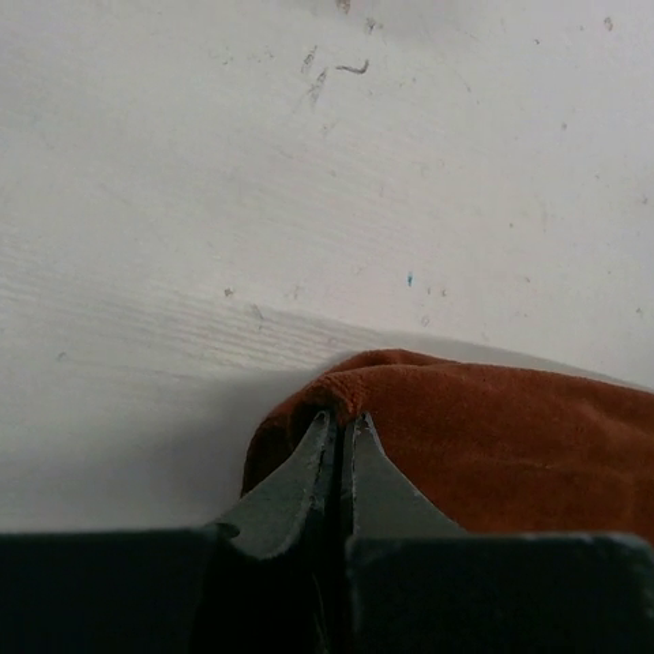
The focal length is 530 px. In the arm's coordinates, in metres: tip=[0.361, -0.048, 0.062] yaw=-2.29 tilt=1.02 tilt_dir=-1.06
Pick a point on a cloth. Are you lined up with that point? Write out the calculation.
Cloth: at (545, 463)
Where the gripper would land if it went straight down: (300, 412)
Gap right in the image ~ 0.117 m
Gap up in the image ~ -0.026 m
Image right, in the arm's axes = (cos(yaw), sin(yaw)) = (cos(-2.29), sin(-2.29)) = (-0.659, -0.752)
Image up, in the arm's axes = (-sin(yaw), cos(yaw)) = (0.752, -0.659)
Move = gap right * image right + gap up * image up = 0.117 * (-0.659, -0.752) + (-0.026) * (0.752, -0.659) = (-0.097, -0.071) m
Goal = tip + move = (0.361, -0.048) + (-0.097, -0.071) = (0.264, -0.119) m
Length of the move = sqrt((-0.097)**2 + (-0.071)**2) = 0.120 m
Lined up (within 0.02 m)? 0.120 >= 0.02, so no
